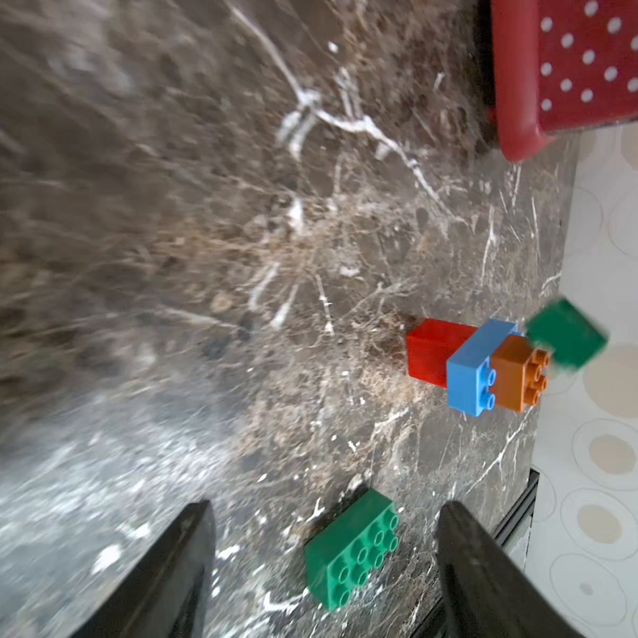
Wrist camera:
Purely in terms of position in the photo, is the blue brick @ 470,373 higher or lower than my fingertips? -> In the photo, the blue brick @ 470,373 appears higher than the fingertips.
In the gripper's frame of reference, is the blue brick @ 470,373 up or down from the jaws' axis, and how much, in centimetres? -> For the arm to point straight at the blue brick @ 470,373, its up/down shift in the gripper's own frame is 3.2 cm down.
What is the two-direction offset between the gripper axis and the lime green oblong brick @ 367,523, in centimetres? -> The gripper should go 2.8 cm right and 11.8 cm down.
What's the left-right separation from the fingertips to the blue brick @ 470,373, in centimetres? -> Just about 8.6 cm right.
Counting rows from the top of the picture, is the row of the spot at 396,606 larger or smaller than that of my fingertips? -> The row number is larger for the spot at 396,606.
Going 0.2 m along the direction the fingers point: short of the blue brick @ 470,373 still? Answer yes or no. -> No.
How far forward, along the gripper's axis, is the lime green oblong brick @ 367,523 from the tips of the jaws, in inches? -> Close to 3.2 in.
